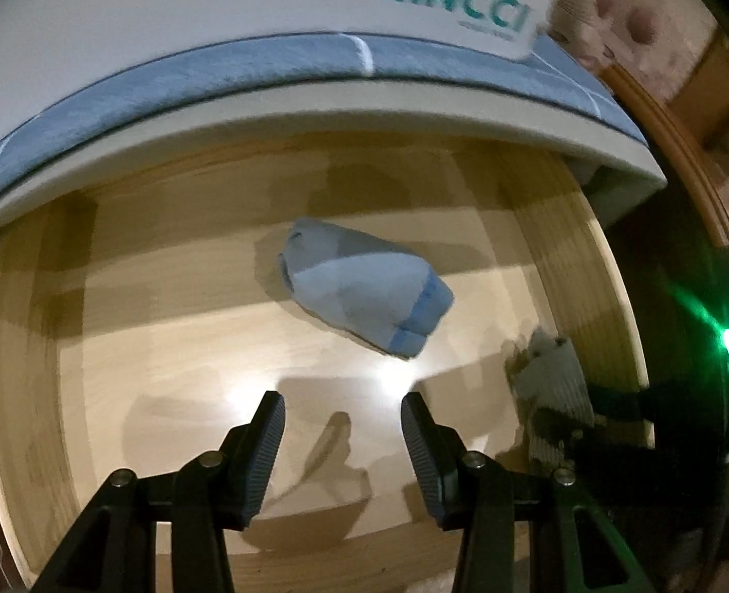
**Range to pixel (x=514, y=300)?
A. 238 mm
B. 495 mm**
A

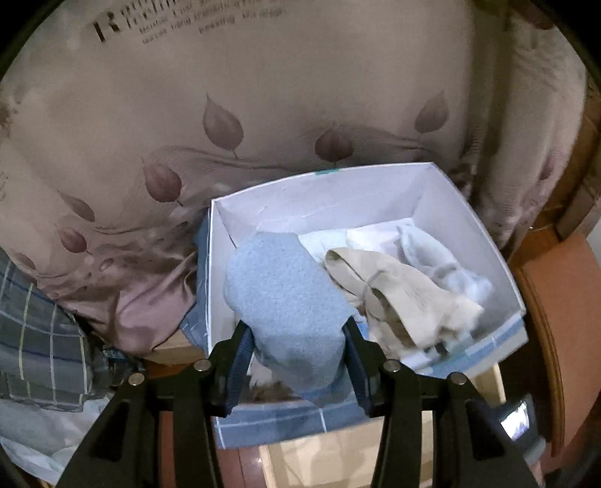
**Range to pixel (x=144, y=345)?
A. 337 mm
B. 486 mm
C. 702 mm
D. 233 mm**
B

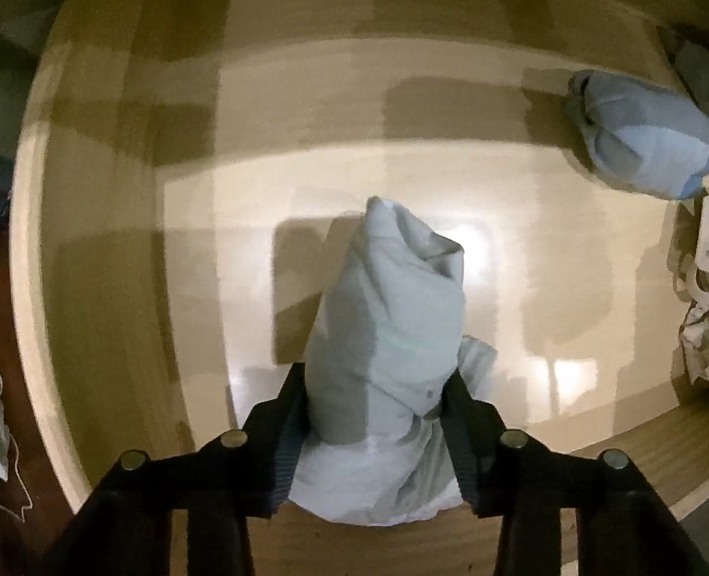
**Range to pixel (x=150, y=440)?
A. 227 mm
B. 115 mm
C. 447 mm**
B

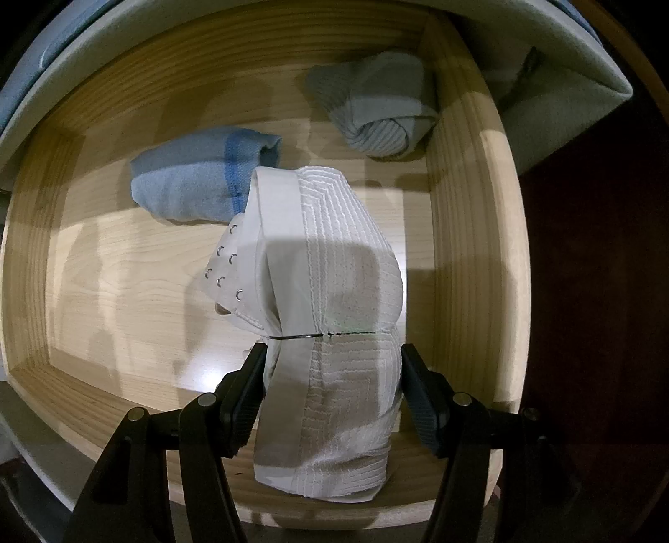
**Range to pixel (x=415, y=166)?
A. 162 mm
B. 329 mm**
A

